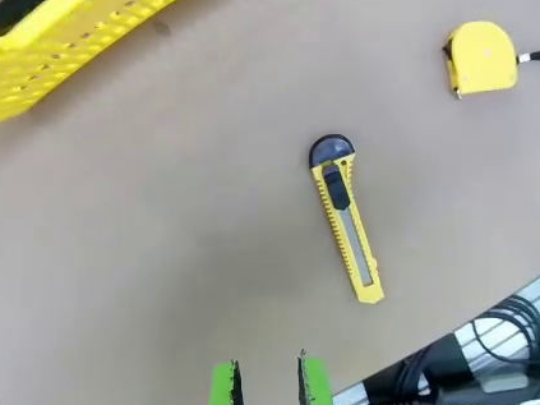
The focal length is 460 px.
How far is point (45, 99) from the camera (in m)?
0.364
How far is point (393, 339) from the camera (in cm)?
40.1
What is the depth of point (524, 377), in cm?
51.1
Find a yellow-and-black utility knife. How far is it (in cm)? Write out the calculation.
Position in the image: (332, 153)
Opposite edges: (327, 135), (361, 302)
Size in the image = √((361 − 327)² + (302 − 135)²) = 170 px
Real size ≈ 14.3 cm
Depth = focal length × real size ÷ size in the image = 460 × 14.3 ÷ 170 = 38.7 cm
